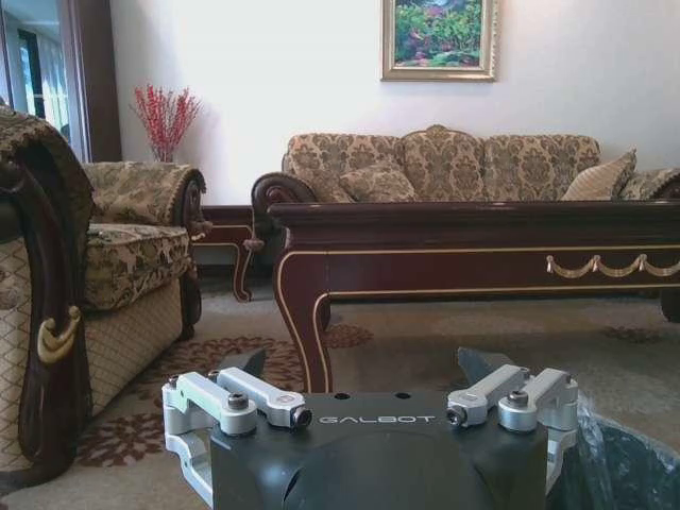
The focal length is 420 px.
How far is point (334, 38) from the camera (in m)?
2.815
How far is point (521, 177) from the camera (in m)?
2.635
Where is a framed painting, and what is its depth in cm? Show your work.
Pixel: (436, 39)
Edges: (383, 40), (496, 40)
Size in pixels = 496 - 383 = 113 px
True size ≈ 78.0 cm
Distance from the camera = focal length × true size / size in pixels = 420 × 78.0 / 113 = 289.9 cm
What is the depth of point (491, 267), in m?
0.938
